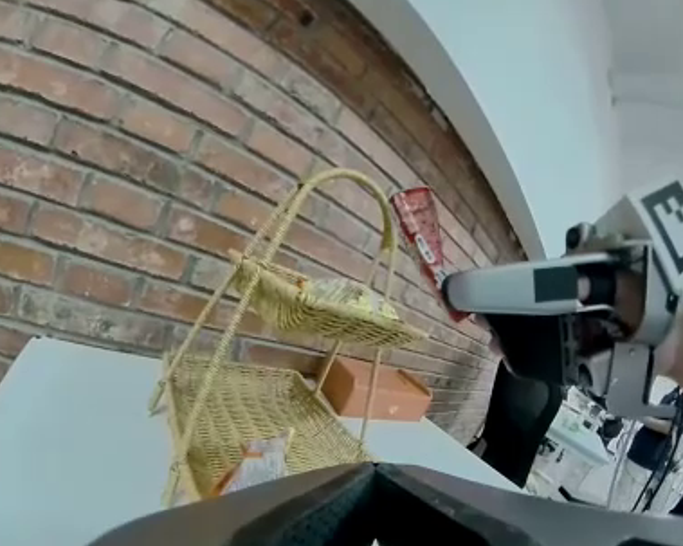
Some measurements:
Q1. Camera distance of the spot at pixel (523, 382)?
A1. Roughly 807 millimetres

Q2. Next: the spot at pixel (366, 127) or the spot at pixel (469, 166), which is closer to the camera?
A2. The spot at pixel (366, 127)

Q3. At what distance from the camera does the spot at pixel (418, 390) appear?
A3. Roughly 596 millimetres

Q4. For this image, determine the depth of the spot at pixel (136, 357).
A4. Roughly 369 millimetres

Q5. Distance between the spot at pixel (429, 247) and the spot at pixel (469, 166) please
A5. Roughly 702 millimetres

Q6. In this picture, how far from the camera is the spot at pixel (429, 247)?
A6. Roughly 170 millimetres

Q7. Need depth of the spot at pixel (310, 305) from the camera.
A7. Roughly 171 millimetres

